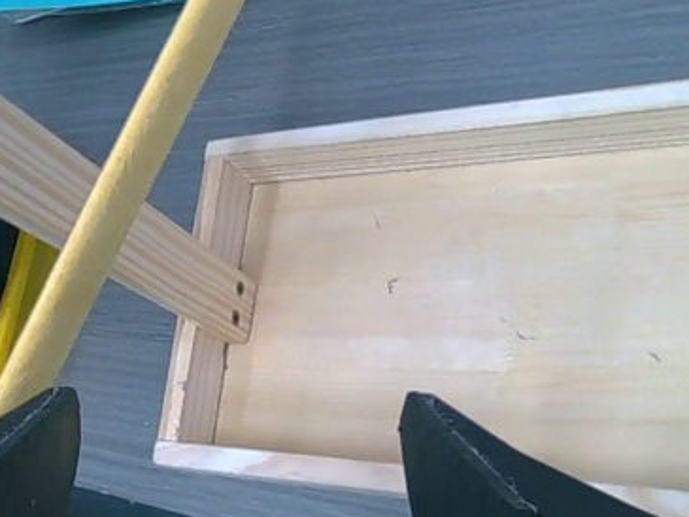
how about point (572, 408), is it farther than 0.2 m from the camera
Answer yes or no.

yes

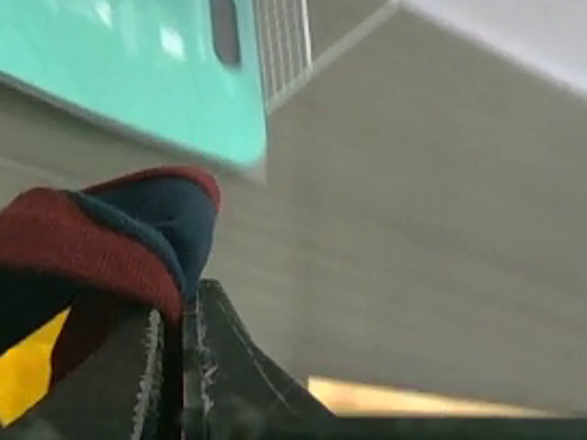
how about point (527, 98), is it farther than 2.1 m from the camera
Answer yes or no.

no

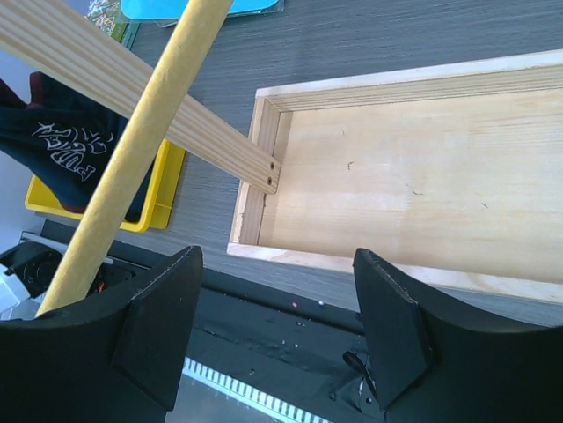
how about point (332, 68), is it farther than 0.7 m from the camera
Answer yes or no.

no

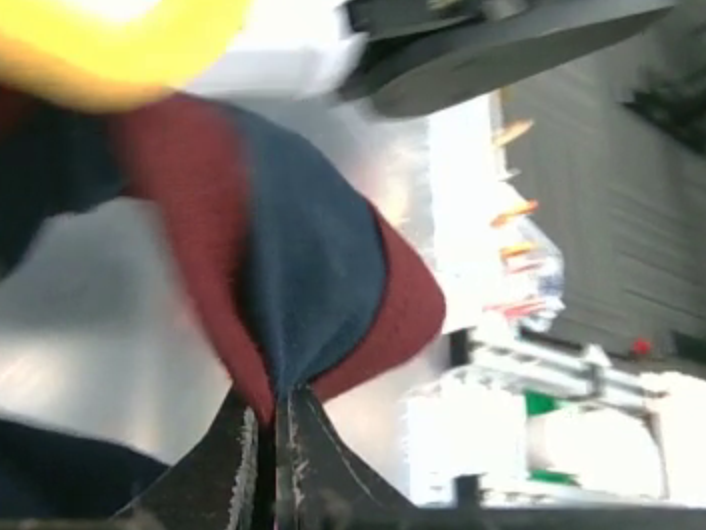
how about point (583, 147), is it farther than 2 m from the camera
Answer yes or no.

yes

